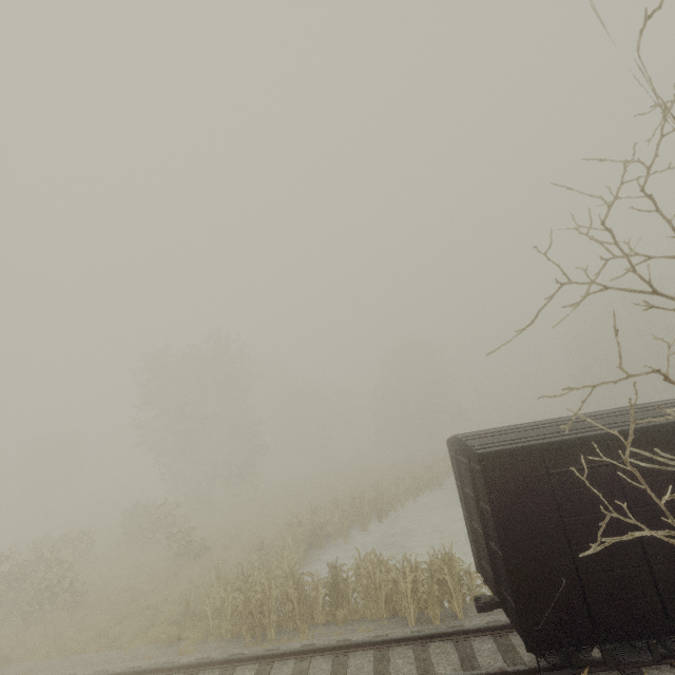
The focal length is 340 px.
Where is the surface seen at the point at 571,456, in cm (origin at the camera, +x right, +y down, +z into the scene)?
(490, 249, 708)

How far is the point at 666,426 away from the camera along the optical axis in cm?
695

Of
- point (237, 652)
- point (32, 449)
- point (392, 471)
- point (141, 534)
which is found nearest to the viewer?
point (237, 652)

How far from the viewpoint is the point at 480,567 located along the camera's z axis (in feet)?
29.1

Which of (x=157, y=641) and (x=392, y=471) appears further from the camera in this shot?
(x=392, y=471)

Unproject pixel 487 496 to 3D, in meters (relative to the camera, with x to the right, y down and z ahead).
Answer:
(3.16, 3.34, 7.09)

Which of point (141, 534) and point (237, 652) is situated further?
point (141, 534)

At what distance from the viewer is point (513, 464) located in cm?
717

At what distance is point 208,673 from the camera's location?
29.9ft

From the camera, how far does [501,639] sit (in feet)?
27.6

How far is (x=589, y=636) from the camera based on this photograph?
21.0 ft

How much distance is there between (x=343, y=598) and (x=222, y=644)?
13.7ft

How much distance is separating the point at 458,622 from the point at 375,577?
101 inches

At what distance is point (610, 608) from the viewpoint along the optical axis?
6.45 metres

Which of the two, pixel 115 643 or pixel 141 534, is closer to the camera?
pixel 115 643

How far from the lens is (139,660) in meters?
10.5

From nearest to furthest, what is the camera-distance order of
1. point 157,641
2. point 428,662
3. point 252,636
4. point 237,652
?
point 428,662, point 237,652, point 252,636, point 157,641
